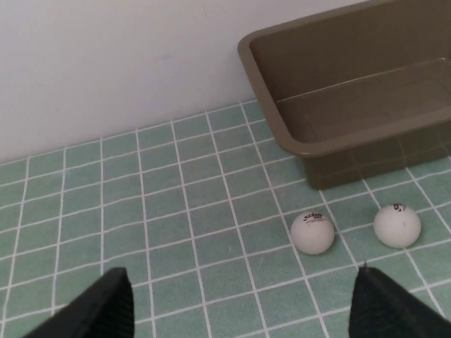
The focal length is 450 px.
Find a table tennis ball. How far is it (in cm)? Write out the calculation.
Pixel: (396, 223)
Endpoints: (380, 209), (413, 242)
Apparent size = sqrt((413 - 380)^2 + (242 - 209)^2) = 47 px
Physical size: about 4.0 cm
Distance = focal length * physical size / apparent size = 450 * 4.0 / 47 = 38.3 cm
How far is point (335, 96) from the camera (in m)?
0.585
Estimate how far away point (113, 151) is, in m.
0.585
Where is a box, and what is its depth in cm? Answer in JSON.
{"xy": [398, 81], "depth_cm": 58.5}
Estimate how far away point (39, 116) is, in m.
0.574
